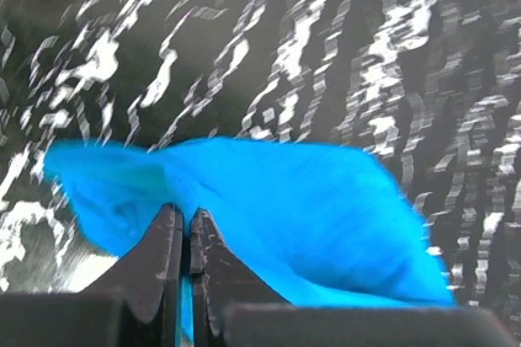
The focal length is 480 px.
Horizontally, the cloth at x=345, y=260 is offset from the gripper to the right.
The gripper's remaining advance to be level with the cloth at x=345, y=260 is 99mm.
